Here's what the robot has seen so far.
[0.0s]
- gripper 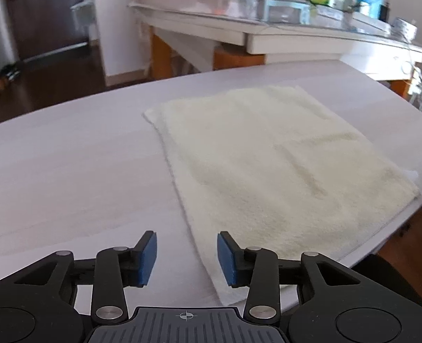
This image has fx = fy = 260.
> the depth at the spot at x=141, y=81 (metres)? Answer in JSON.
{"result_m": 1.887}
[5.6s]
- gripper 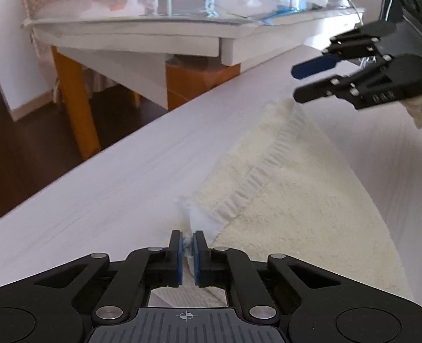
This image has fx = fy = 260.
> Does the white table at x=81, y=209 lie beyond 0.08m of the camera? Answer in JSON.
{"result": true}
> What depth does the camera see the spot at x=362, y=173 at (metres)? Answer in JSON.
{"result_m": 0.239}
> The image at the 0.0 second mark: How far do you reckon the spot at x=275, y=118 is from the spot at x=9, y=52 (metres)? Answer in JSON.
{"result_m": 3.500}
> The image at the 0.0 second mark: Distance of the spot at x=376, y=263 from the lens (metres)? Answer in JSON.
{"result_m": 0.343}
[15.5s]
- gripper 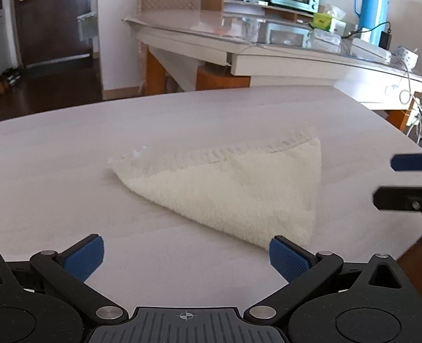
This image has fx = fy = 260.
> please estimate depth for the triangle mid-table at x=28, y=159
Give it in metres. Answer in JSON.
{"result_m": 0.259}
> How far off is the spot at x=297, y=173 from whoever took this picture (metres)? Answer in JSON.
{"result_m": 0.277}
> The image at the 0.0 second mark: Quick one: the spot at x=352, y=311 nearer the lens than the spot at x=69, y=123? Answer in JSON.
{"result": true}
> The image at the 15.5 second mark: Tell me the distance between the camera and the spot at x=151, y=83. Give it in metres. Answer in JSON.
{"result_m": 1.076}
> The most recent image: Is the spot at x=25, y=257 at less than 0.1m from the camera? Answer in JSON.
{"result": false}
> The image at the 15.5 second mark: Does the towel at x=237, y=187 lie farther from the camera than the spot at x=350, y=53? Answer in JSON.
{"result": false}
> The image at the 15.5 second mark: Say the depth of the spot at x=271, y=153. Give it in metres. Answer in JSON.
{"result_m": 0.304}
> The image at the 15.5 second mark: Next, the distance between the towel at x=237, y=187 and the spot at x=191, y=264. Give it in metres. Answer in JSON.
{"result_m": 0.094}
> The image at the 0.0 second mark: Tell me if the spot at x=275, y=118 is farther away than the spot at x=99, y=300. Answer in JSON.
{"result": true}
